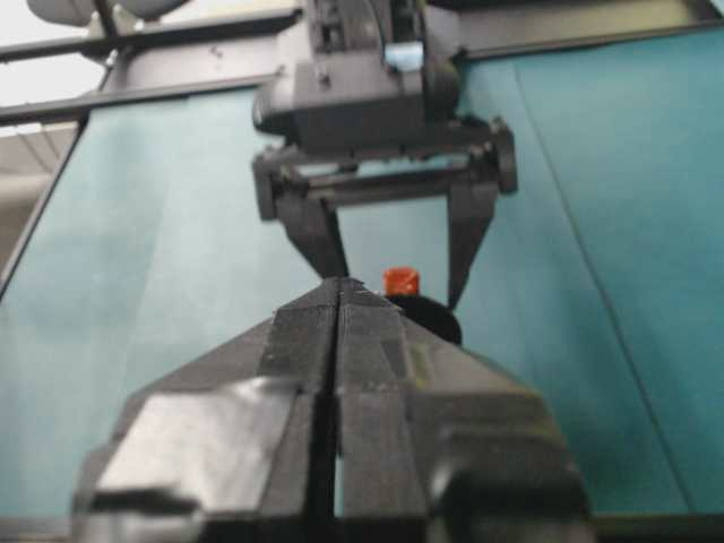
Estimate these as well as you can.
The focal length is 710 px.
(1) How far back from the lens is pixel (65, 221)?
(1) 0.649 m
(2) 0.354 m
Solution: (1) 0.649 m
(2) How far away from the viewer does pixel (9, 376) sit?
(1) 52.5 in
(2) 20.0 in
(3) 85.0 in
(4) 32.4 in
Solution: (2) 20.0 in
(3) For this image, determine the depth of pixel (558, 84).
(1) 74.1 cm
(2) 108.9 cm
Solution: (1) 74.1 cm
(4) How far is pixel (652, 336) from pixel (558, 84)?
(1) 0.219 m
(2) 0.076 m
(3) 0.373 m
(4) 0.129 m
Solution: (3) 0.373 m
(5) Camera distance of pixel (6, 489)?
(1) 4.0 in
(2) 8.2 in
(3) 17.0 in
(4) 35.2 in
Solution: (3) 17.0 in
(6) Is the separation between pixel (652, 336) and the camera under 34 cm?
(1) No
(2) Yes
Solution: (1) No
